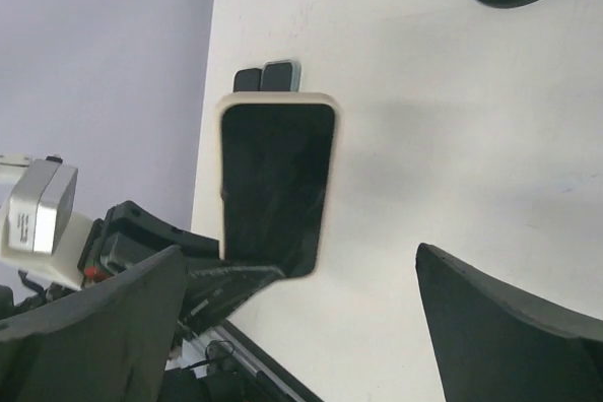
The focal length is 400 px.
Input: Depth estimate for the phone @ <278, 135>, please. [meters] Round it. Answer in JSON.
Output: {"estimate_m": 0.23}
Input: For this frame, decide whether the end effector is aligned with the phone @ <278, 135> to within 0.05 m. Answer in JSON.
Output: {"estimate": true}
